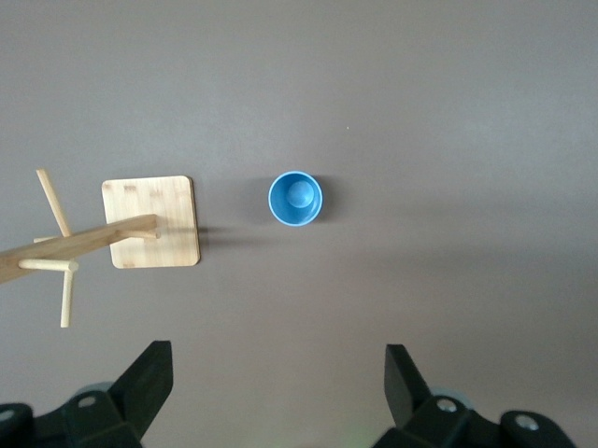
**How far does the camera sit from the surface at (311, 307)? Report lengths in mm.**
659 mm.

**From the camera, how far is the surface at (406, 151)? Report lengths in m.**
0.606 m.

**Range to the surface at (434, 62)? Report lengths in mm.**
581 mm.

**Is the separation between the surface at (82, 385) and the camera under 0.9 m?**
Yes.

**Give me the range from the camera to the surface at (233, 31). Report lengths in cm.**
58.9 cm.

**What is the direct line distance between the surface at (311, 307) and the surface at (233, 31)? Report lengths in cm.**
49.0 cm.

